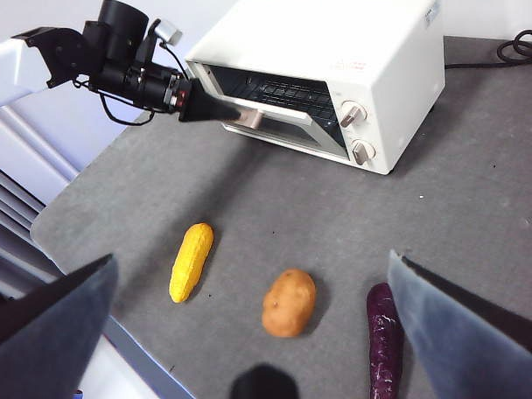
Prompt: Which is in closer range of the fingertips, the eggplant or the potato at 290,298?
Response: potato

